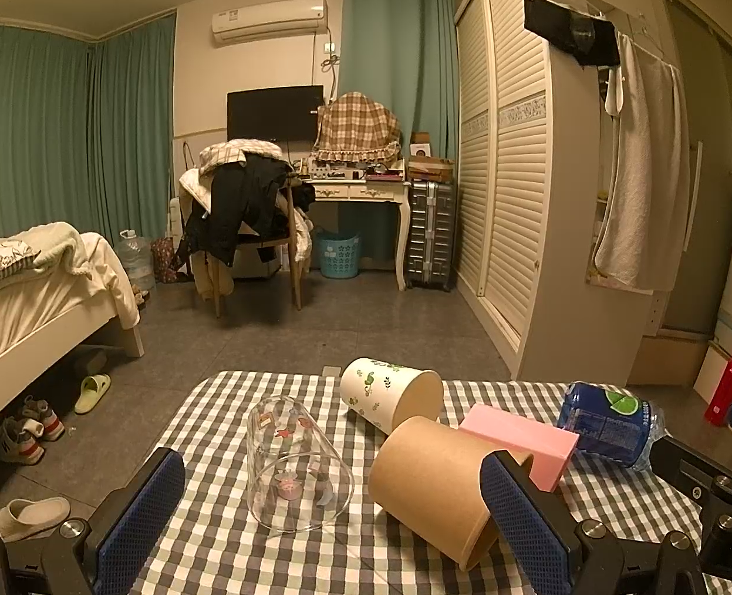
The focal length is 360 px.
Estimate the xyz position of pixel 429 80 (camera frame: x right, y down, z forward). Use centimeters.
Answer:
(49.9, -162.3, 230.5)

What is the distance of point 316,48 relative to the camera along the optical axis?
2268 millimetres

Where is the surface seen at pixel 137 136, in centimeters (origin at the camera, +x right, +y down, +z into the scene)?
(-197.3, -154.1, 253.9)

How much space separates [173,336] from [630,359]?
7.133ft

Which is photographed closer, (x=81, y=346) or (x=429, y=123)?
(x=81, y=346)

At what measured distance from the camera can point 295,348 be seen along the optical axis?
5.111 feet

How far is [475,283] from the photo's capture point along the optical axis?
2103 mm

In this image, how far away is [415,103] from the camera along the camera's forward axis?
2.358m

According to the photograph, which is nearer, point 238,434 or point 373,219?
point 238,434

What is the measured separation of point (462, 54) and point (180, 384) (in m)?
2.691

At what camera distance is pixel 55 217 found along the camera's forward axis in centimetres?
218.9

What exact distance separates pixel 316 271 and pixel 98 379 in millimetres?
1798

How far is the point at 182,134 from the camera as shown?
99.01 inches

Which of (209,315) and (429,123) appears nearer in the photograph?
(209,315)

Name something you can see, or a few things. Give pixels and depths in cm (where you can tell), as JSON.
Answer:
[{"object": "clear glass cup", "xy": [295, 467]}, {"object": "pink faceted cup", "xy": [521, 444]}, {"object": "white printed cup", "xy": [392, 397], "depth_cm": 28.5}, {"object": "brown paper cup", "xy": [433, 491], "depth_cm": 18.0}, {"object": "wardrobe", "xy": [550, 194], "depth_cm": 108.1}]

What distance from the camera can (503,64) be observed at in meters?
1.473

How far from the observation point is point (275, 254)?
7.707 feet

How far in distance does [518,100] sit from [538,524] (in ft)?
5.865
